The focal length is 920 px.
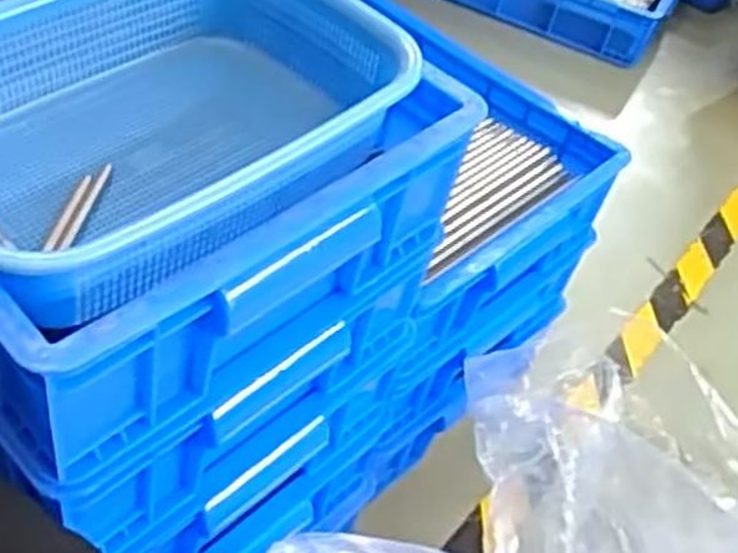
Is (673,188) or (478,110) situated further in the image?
(673,188)

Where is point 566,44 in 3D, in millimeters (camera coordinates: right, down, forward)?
(328, -391, 1550)

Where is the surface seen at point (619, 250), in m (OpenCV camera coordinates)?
(0.315, -0.037, 1.224)

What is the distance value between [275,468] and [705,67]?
1217 mm

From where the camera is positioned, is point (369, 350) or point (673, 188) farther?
point (673, 188)

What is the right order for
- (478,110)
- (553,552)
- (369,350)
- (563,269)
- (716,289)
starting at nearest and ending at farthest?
(478,110) < (369,350) < (553,552) < (563,269) < (716,289)

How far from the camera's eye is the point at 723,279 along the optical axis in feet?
4.052

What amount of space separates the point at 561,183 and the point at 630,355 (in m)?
0.317

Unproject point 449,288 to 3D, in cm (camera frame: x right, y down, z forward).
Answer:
(6.2, 0.7, 74.3)

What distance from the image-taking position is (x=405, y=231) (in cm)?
57.9

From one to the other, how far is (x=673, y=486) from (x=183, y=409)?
63.6 cm

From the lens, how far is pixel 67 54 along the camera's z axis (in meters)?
0.553

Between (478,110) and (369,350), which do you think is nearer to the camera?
(478,110)

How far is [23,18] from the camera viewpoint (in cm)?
52.0

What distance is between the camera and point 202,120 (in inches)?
21.95

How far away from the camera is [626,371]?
108.7 centimetres

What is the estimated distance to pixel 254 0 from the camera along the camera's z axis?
1.923 feet

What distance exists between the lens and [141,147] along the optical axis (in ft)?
1.758

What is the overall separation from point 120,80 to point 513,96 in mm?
458

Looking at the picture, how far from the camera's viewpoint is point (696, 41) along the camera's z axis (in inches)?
63.40

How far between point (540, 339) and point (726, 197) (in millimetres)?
502

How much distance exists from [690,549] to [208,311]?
0.667m

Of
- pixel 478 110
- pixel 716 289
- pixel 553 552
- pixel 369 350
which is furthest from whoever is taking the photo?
pixel 716 289
